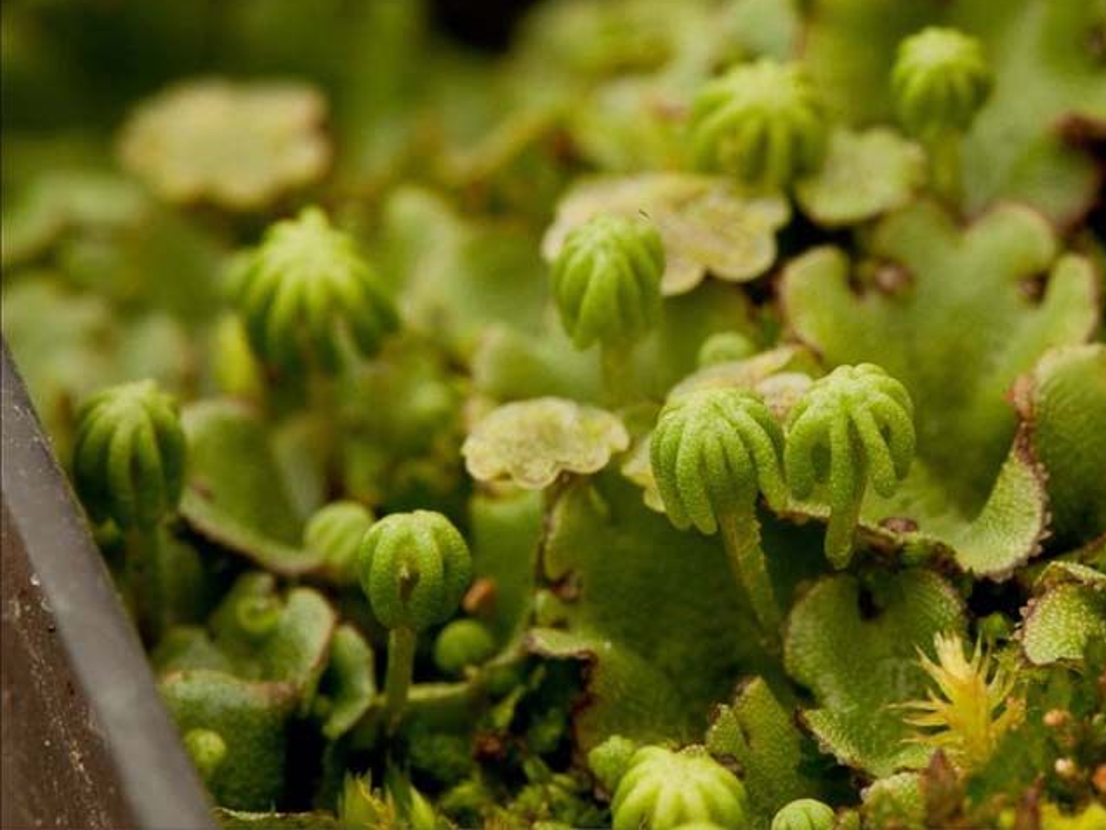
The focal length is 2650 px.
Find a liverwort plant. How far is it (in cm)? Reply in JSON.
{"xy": [132, 481], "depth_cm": 12.5}
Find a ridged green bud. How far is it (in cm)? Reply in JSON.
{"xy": [849, 445], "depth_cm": 11.4}
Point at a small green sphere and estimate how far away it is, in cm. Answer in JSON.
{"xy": [311, 297], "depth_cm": 13.3}
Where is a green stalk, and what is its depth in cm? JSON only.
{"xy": [752, 570], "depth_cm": 12.0}
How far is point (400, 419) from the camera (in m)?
0.140
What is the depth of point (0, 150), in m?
0.168
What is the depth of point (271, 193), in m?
0.160
